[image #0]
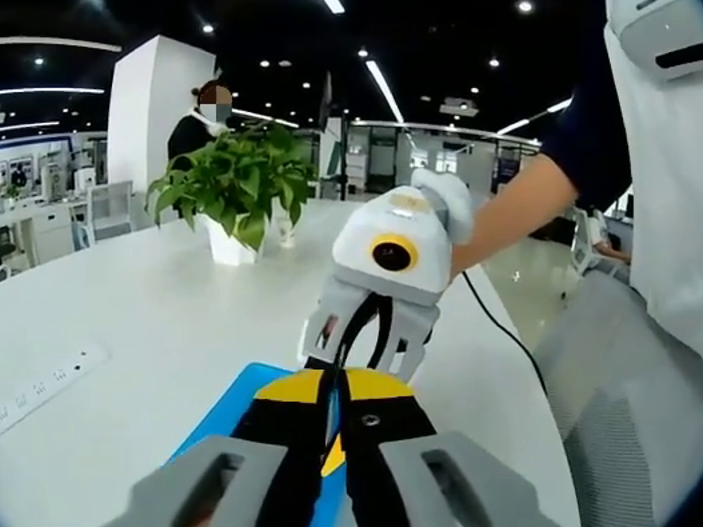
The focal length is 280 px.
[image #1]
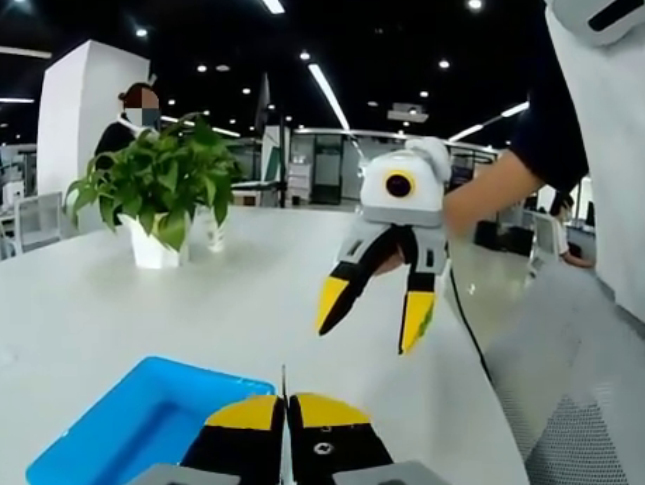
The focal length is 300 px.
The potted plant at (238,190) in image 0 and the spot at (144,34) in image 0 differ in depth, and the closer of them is the potted plant at (238,190) in image 0.
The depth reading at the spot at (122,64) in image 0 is 1.96 meters.
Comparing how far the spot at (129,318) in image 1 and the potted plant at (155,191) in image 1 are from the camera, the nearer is the spot at (129,318) in image 1.
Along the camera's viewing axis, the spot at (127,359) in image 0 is 0.27 meters out.
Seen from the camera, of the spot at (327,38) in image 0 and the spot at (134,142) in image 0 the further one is the spot at (327,38) in image 0.
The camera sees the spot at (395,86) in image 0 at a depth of 4.25 meters.
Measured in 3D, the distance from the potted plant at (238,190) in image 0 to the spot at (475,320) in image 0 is 0.52 meters.
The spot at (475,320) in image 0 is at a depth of 0.46 meters.
